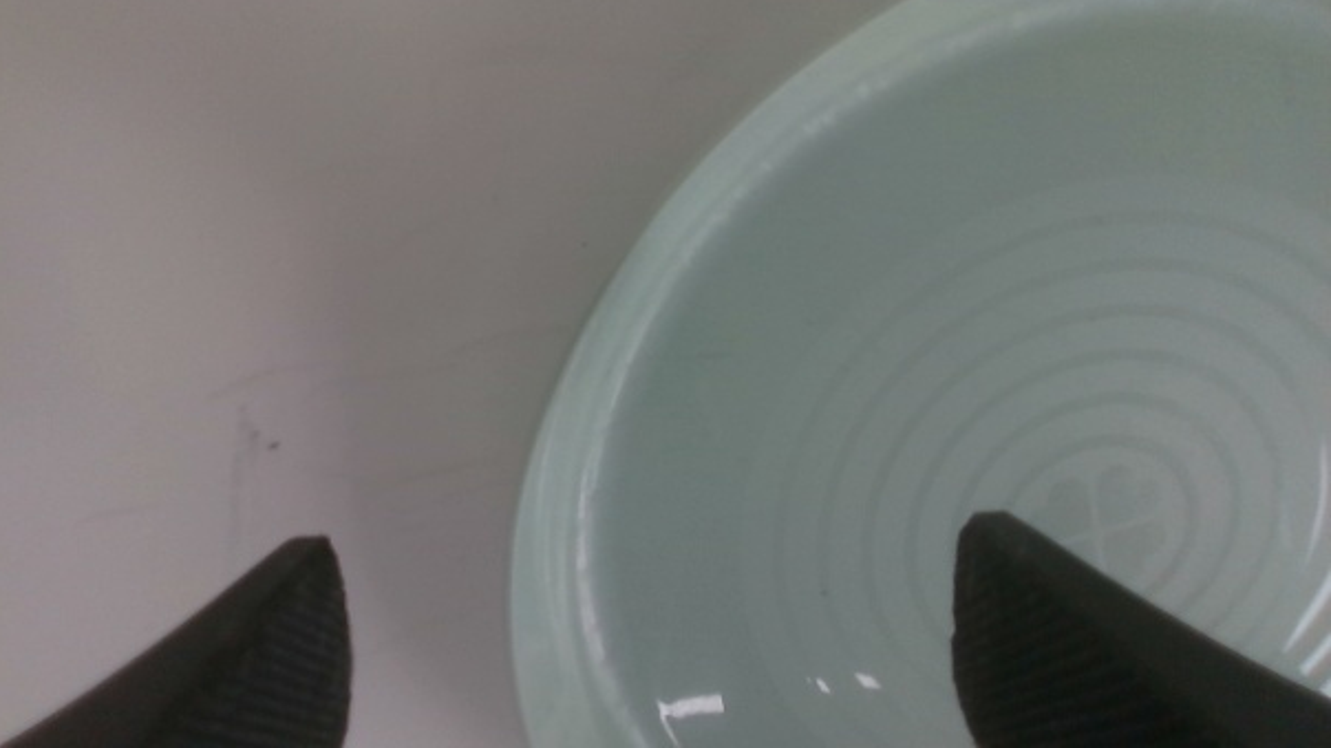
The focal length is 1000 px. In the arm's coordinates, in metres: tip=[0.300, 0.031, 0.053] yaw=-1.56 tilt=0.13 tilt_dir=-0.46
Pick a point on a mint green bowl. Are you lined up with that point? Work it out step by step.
Mint green bowl: at (965, 307)
Where the gripper would land: (649, 511)
Error right in the image ~ 0.044 m
Error up in the image ~ 0.028 m
Image right, in the arm's axes = (cos(yaw), sin(yaw)) = (cos(-1.56), sin(-1.56)) = (0.011, -1.000)
Image up, in the arm's axes = (-sin(yaw), cos(yaw)) = (1.000, 0.011)
Move = error right * image right + error up * image up = 0.044 * (0.011, -1.000) + 0.028 * (1.000, 0.011) = (0.028, -0.044) m
New position = tip + move = (0.300, 0.031) + (0.028, -0.044) = (0.328, -0.013) m
Distance to move = sqrt(0.028**2 + (-0.044)**2) = 0.052 m
Lined up (within 0.02 m)? 0.052 >= 0.02, so no
